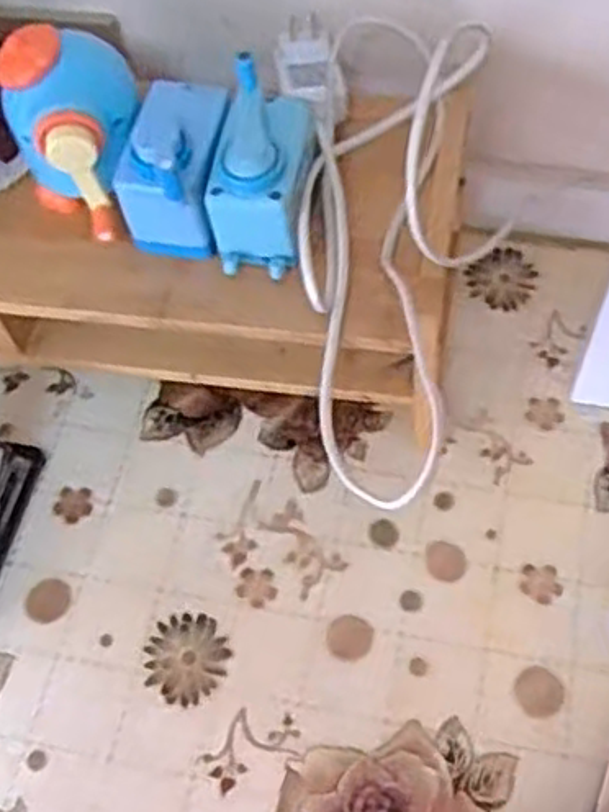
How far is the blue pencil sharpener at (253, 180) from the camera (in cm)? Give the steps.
Edge pixels: (256, 67), (221, 268)
Actual size ≈ 10.9 cm
Size in pixels = √((256 − 221)² + (268 − 67)²) = 204 px
Focal length ≈ 980 px
Depth = focal length × actual size / size in pixels = 980 × 10.9 / 204 = 52.4 cm
